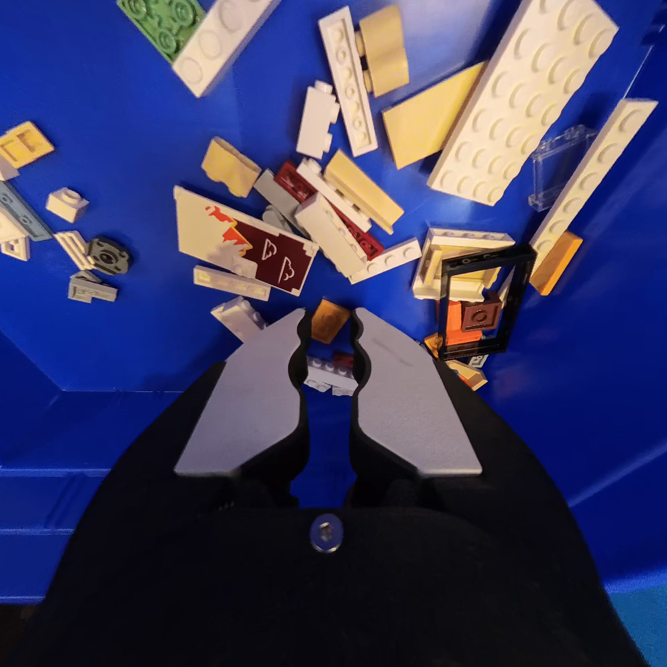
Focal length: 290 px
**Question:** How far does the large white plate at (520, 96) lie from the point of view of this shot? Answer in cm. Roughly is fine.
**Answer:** 8

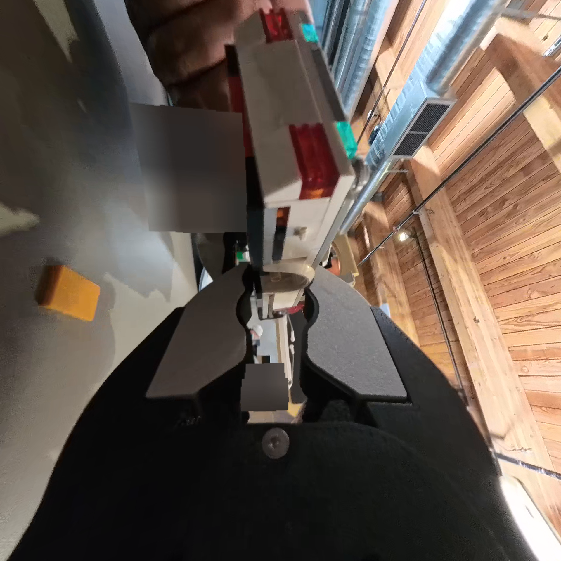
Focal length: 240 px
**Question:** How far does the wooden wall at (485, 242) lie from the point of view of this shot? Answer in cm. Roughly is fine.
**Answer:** 253

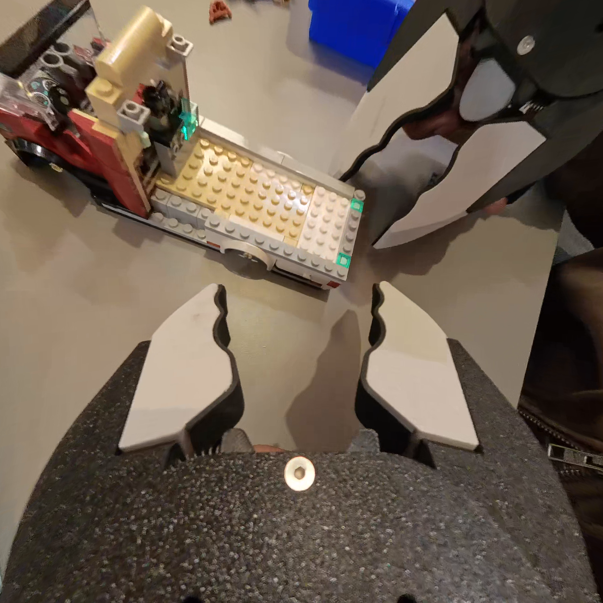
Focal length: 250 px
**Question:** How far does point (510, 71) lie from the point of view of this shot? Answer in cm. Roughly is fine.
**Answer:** 12

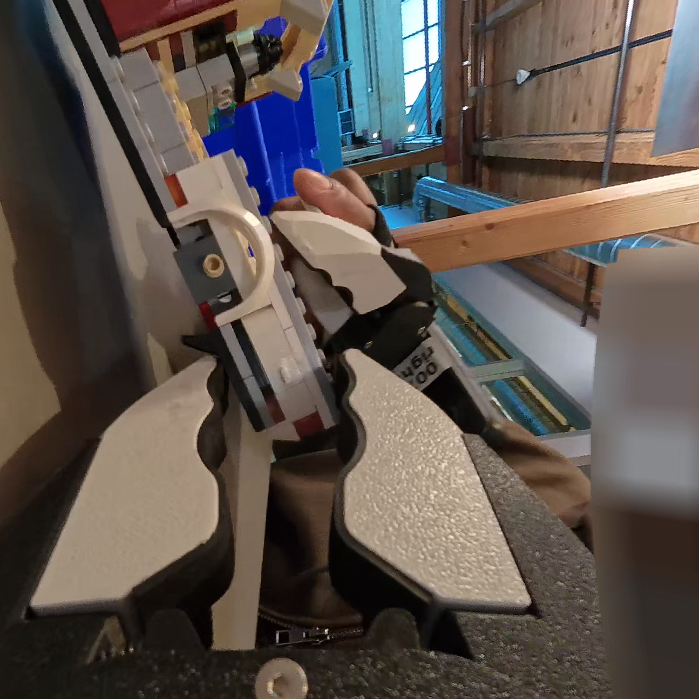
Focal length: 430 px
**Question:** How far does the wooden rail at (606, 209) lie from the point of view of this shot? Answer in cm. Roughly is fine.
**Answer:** 196

